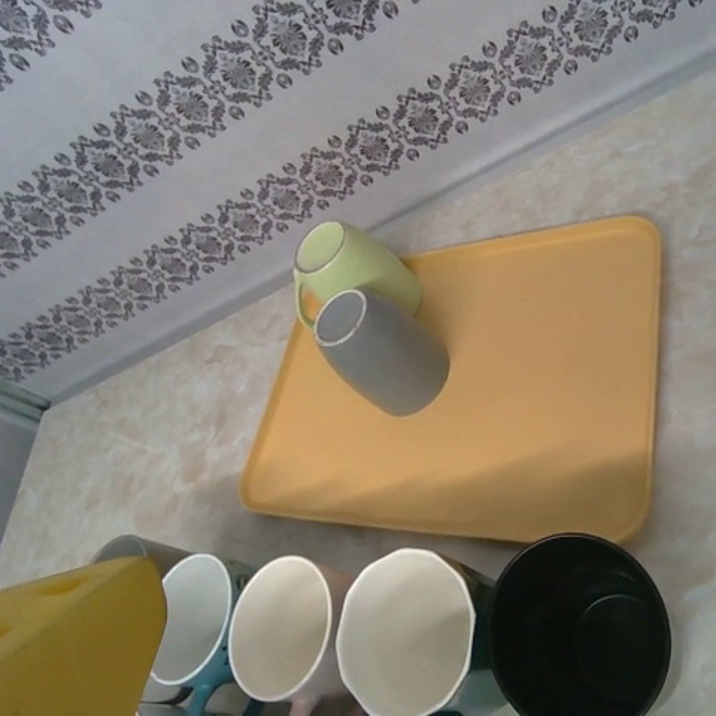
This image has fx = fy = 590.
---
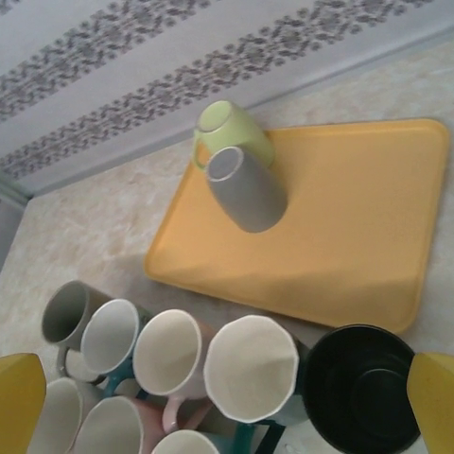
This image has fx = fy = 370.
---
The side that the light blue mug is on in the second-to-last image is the left.
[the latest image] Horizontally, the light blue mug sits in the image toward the left.
